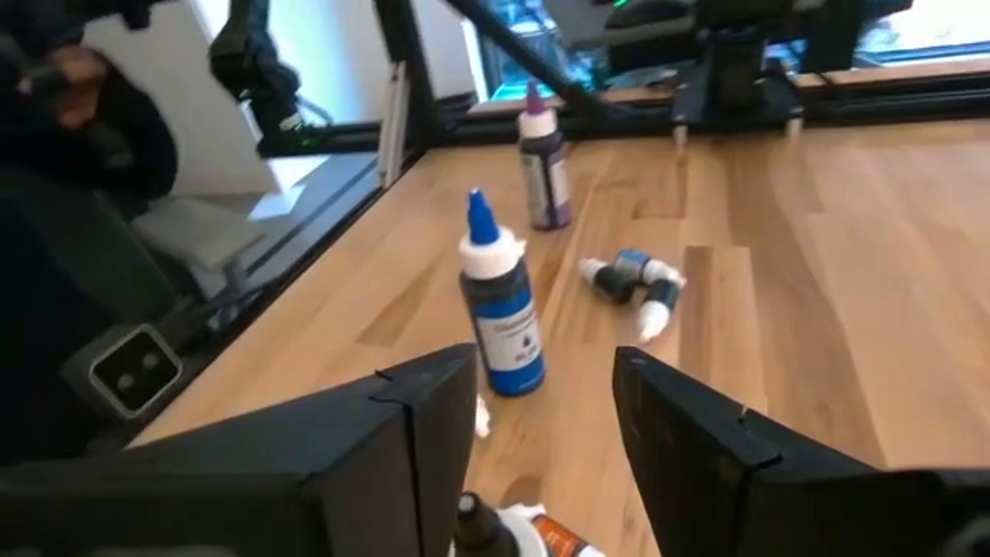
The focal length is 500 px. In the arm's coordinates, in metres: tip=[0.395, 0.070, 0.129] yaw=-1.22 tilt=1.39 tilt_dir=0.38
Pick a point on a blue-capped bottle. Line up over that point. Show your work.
Blue-capped bottle: at (501, 319)
Going straight down, the gripper lands: below the picture
Error right in the picture ≈ -0.023 m
Error up in the picture ≈ 0.117 m
Picture right, in the arm's axes = (cos(yaw), sin(yaw)) = (cos(-1.22), sin(-1.22)) = (0.344, -0.939)
Picture up, in the arm's axes = (-sin(yaw), cos(yaw)) = (0.939, 0.344)
Move = error right · picture right + error up · picture up = -0.023 · (0.344, -0.939) + 0.117 · (0.939, 0.344) = (0.102, 0.062) m
Target = tip + move = (0.395, 0.070) + (0.102, 0.062) = (0.497, 0.132) m
Length of the move = √(0.102² + 0.062²) = 0.119 m
Already lined up (within 0.02 m)? 0.119 ≥ 0.02, so no
